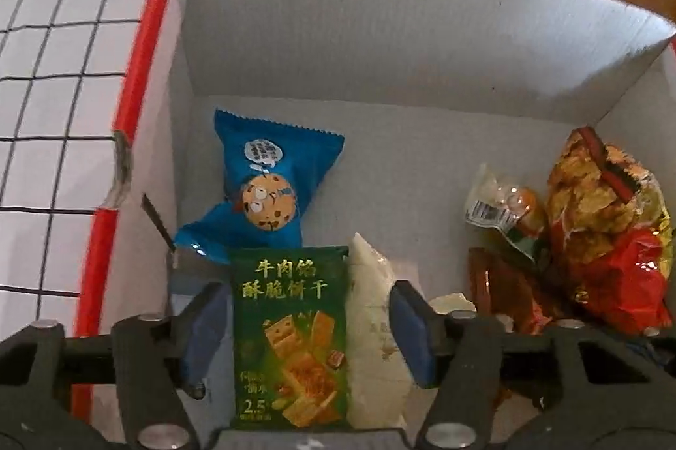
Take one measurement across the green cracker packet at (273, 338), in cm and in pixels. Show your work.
Actual span ≈ 4.7 cm
Edge pixels: (233, 339), (345, 337)
Apparent span = √((345 − 233)² + (339 − 337)²) = 112 px
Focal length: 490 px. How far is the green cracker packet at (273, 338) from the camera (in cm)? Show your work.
Distance = focal length × actual span / apparent span = 490 × 4.7 / 112 = 20.6 cm
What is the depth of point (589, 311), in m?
0.201
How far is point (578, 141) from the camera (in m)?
0.233
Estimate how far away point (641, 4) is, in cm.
156.6
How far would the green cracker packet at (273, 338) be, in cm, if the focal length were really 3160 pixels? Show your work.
Distance = focal length × actual span / apparent span = 3160 × 4.7 / 112 = 132.6 cm
